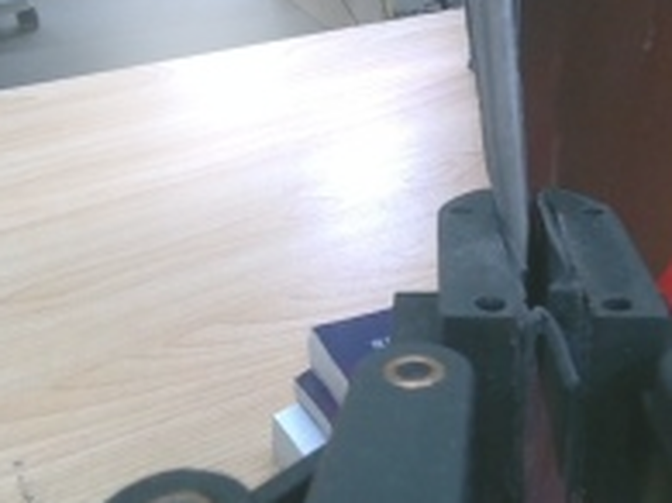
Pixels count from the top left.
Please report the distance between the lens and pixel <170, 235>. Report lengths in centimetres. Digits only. 35.2
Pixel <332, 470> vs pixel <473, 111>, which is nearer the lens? pixel <332, 470>
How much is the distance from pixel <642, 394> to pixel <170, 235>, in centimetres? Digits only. 29.9
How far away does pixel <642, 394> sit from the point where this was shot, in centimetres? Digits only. 7.3
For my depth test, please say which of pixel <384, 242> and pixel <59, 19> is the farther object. pixel <59, 19>
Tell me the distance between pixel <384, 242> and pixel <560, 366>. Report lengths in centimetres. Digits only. 27.2
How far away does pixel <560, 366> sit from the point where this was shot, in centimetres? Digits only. 8.0
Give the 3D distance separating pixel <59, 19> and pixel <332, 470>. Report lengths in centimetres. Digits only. 201.1
